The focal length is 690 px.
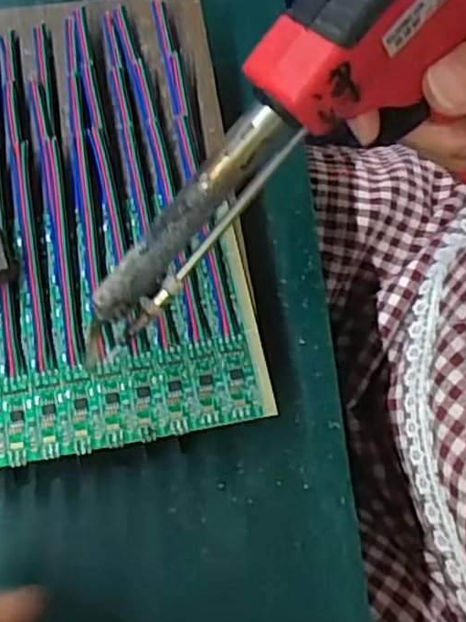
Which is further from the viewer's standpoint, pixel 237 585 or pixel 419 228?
pixel 419 228

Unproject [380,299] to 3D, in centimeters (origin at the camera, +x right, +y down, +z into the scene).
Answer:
(8.4, -0.8, 41.3)

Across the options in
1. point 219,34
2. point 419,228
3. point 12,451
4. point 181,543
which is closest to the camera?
point 12,451

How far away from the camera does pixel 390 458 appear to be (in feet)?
1.298

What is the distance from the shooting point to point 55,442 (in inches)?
10.21

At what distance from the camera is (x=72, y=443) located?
0.260 meters

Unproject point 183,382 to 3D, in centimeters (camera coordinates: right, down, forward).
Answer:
(-2.0, 2.7, 27.0)

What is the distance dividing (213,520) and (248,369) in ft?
0.206

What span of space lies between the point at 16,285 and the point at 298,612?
0.164 metres

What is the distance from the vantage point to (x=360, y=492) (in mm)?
406

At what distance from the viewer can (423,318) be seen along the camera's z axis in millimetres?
379

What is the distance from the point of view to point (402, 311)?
405 millimetres

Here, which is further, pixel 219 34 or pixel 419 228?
pixel 419 228

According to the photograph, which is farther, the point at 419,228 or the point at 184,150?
the point at 419,228

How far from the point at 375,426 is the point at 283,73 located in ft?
0.806

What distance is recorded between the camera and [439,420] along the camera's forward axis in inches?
13.75

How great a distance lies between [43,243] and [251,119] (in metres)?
0.113

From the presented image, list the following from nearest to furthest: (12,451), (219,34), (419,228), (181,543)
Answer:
(12,451) → (181,543) → (219,34) → (419,228)

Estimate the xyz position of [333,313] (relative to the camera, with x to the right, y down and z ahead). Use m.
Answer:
(0.060, 0.000, 0.432)

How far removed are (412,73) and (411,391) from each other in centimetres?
18.6

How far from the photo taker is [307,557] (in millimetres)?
285

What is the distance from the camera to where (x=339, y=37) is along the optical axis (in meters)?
0.196

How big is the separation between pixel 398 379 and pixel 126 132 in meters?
0.194
